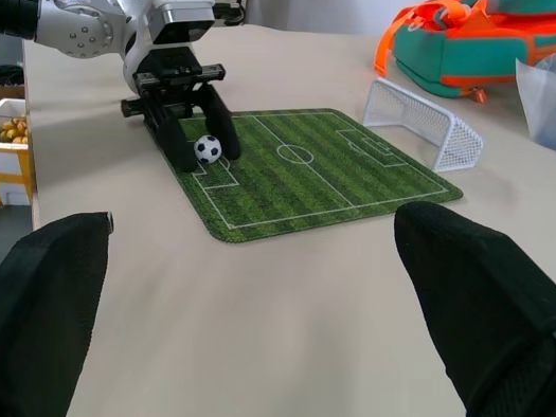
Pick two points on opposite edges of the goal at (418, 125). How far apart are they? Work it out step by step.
Actual size ≈ 12.8 cm
Edges: (369, 94), (475, 162)
Apparent size = √((475 − 369)² + (162 − 94)²) = 126 px
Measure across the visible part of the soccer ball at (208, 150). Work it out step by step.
Actual size ≈ 2.2 cm
Edges: (208, 136), (208, 163)
Apparent size = 163 − 136 = 27 px
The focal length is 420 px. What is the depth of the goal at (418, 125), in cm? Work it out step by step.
Depth = focal length × actual size ÷ apparent size = 420 × 12.8 ÷ 126 = 42.7 cm
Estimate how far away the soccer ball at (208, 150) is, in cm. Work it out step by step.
Depth = focal length × actual size ÷ apparent size = 420 × 2.2 ÷ 27 = 34.2 cm
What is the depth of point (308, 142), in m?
0.41
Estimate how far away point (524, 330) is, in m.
0.06
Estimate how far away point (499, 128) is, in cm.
53.7
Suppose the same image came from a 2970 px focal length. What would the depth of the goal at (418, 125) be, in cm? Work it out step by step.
Depth = focal length × actual size ÷ apparent size = 2970 × 12.8 ÷ 126 = 301.7 cm
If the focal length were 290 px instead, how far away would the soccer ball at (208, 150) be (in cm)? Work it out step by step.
Depth = focal length × actual size ÷ apparent size = 290 × 2.2 ÷ 27 = 23.6 cm
